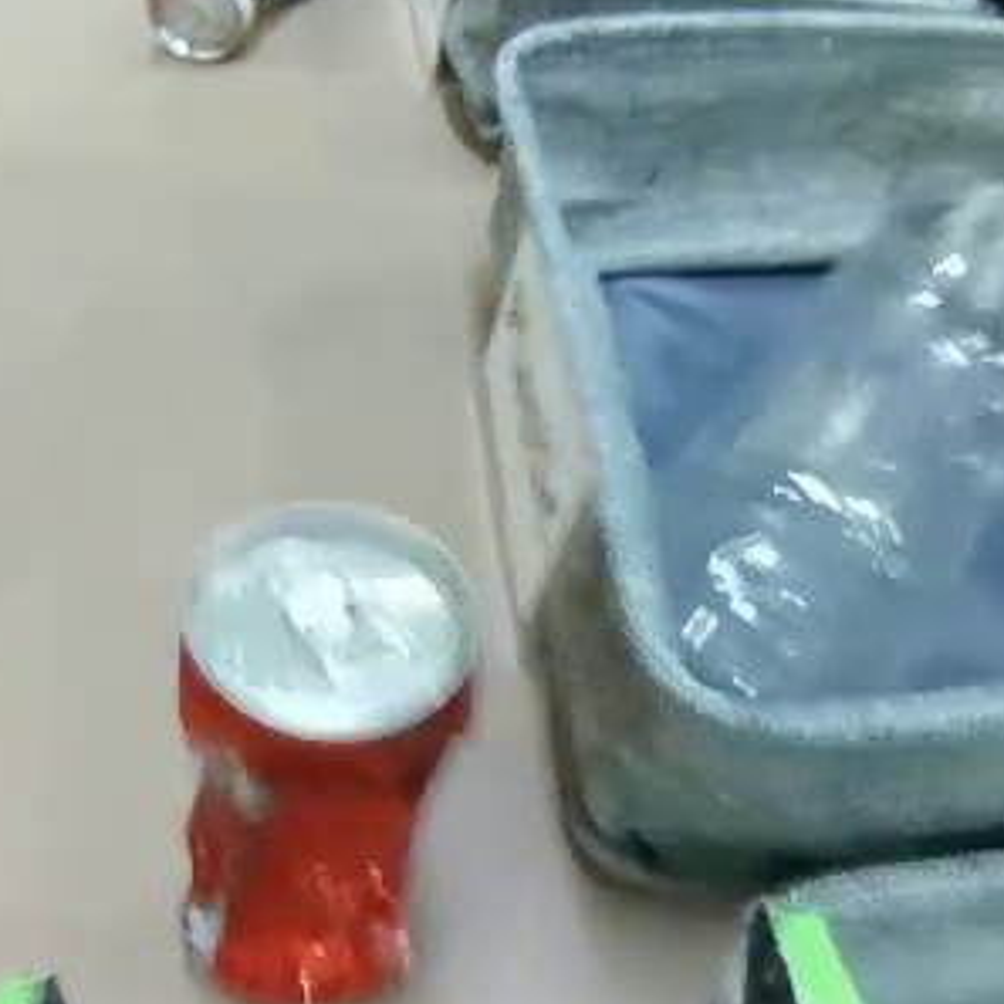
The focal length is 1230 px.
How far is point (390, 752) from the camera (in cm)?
20.6
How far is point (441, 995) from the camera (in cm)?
29.1
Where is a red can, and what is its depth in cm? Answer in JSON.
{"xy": [326, 752], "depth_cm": 20.1}
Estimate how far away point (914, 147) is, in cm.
41.1
